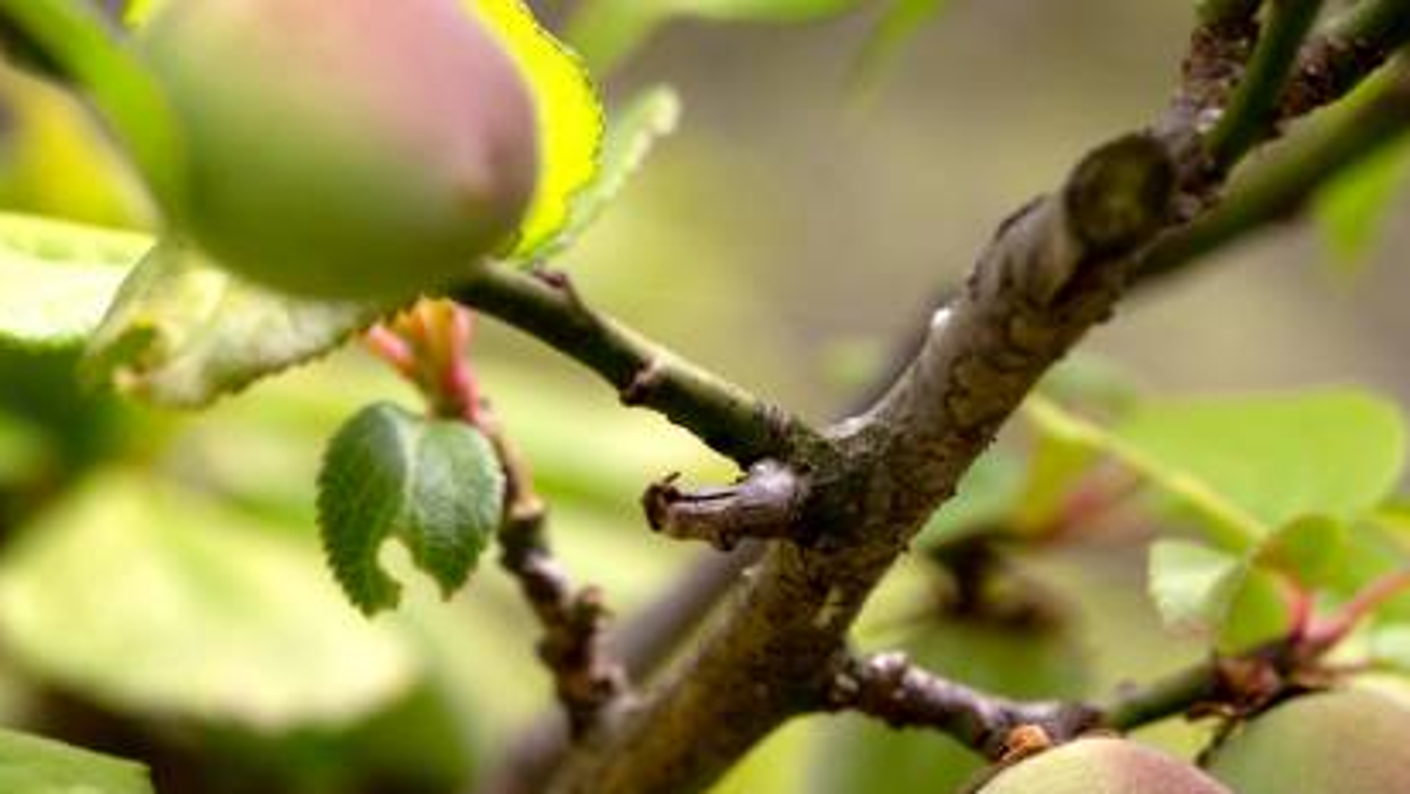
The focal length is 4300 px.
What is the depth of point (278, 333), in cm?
28.7
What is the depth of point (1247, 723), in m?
0.347
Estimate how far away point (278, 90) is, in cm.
27.0
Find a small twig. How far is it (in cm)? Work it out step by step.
Location: (521, 511)
Edges: (415, 306), (607, 710)
Span in pixels = √((607 - 415)² + (710 - 306)²) = 447 px
Physical span ≈ 3.5 cm
Distance = focal length · physical span / span in pixels = 4300 · 3.5 / 447 = 33.7 cm
